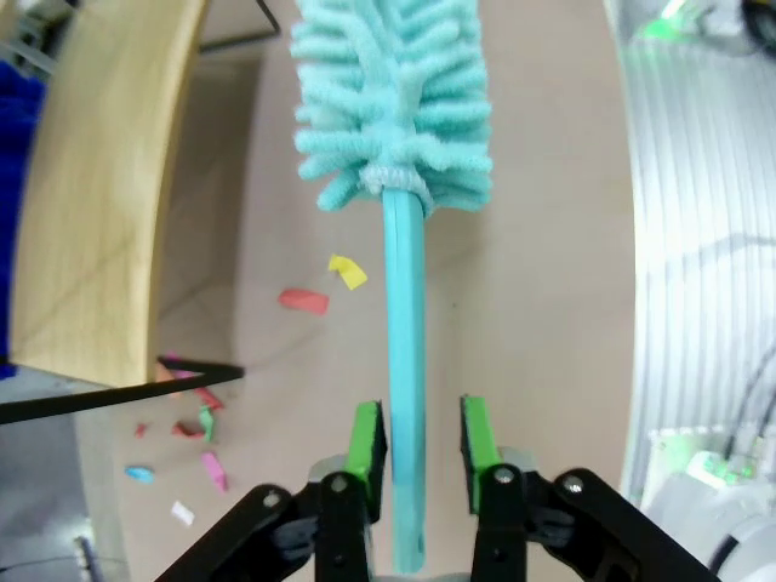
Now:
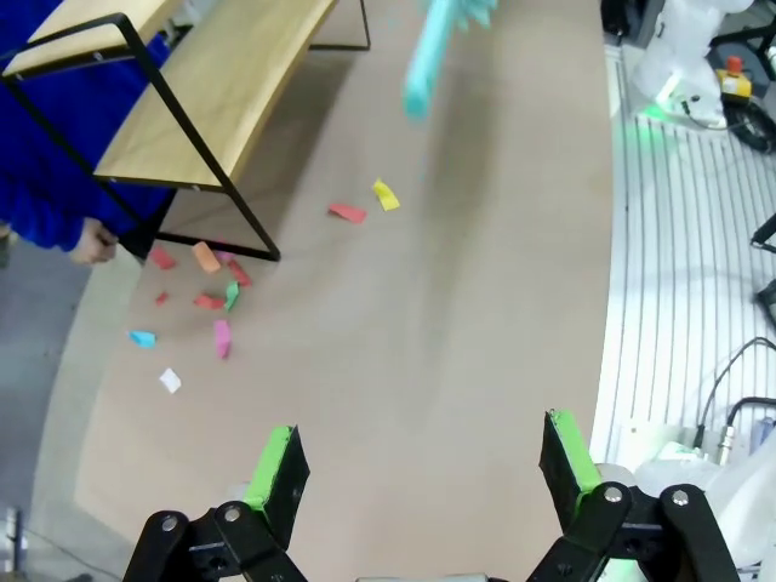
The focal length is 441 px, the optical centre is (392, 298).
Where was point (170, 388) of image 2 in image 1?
[185, 520]
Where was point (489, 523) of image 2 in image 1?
out of view
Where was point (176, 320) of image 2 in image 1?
[163, 452]
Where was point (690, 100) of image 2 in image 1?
[704, 12]
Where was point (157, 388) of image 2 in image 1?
[173, 521]
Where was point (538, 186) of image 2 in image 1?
[542, 213]
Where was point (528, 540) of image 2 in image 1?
out of view
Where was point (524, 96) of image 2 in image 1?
[503, 67]
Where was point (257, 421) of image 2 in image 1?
hidden
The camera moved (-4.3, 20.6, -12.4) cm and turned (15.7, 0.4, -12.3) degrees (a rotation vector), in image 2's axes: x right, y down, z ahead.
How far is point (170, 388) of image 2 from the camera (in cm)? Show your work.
Match in image 1: (185, 520)
Lens distortion: too large to triangulate
Depth by eye ≈ 48.4 cm
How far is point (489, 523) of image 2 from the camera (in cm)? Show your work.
Match in image 1: out of view, so can't triangulate
Depth by eye ≈ 40.5 cm
